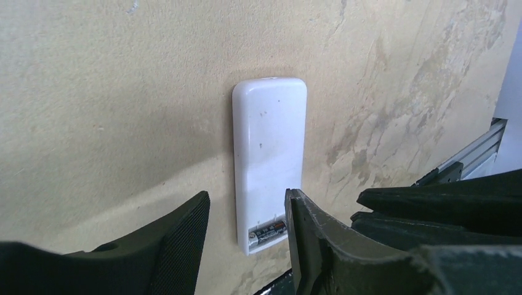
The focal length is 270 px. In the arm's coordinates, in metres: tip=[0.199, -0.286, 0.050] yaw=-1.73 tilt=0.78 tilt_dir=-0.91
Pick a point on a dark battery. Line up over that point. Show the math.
Dark battery: at (274, 230)
Spot straight below the gripper: (218, 170)
Offset right in the picture ≈ 0.043 m
Offset up in the picture ≈ -0.059 m
Picture right, in the arm's axes = (cos(yaw), sin(yaw)) = (cos(-1.73), sin(-1.73)) = (-0.159, -0.987)
Picture up, in the arm's axes = (-sin(yaw), cos(yaw)) = (0.987, -0.159)
Move = offset right × picture right + offset up × picture up = 0.043 × (-0.159, -0.987) + (-0.059) × (0.987, -0.159) = (-0.065, -0.033) m
New position = tip + move = (0.199, -0.286) + (-0.065, -0.033) = (0.134, -0.319) m
Length of the move = √((-0.065)² + (-0.033)²) = 0.073 m
Already lined up (within 0.02 m)? 0.073 ≥ 0.02, so no
